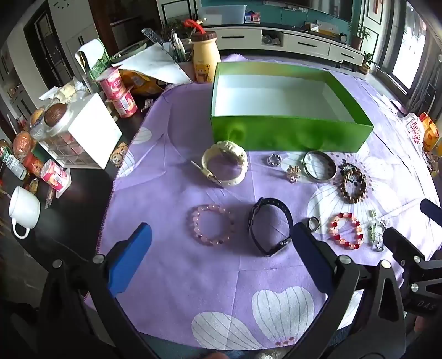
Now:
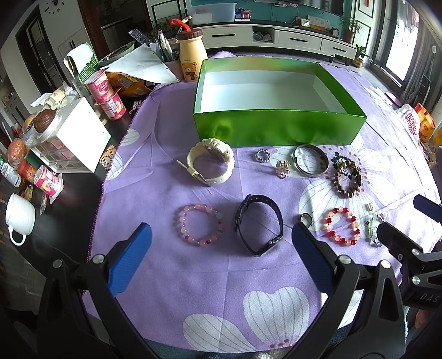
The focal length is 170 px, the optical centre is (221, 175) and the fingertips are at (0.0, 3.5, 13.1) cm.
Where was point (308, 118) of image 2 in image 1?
[318, 126]
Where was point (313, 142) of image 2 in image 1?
[322, 149]
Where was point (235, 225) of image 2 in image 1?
[248, 226]
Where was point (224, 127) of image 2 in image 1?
[238, 131]
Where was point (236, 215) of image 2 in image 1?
[248, 217]
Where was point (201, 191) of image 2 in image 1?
[215, 192]
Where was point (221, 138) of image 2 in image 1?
[235, 142]
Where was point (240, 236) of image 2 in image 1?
[252, 236]
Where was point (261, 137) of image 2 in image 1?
[273, 142]
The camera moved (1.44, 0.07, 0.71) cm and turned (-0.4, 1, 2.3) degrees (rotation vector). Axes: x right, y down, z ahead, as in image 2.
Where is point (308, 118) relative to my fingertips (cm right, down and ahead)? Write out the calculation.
In image 1: (318, 126)
Lens distortion: too large to triangulate
Estimated depth ≈ 20.4 cm
Right of the camera ≈ 12.2 cm
Down from the camera ≈ -7.8 cm
Offset = (right, down, depth) - fingertips = (12.2, -7.8, 20.4) - (0.0, 3.5, 13.1) = (12.2, -11.3, 7.3) cm
Between the fingers? no
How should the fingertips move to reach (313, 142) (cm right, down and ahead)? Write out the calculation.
In image 1: (322, 149)
Lens distortion: too large to triangulate
Estimated depth ≈ 24.7 cm
Right of the camera ≈ 15.2 cm
Down from the camera ≈ -5.4 cm
Offset = (right, down, depth) - fingertips = (15.2, -5.4, 24.7) - (0.0, 3.5, 13.1) = (15.2, -8.9, 11.6) cm
Between the fingers? no
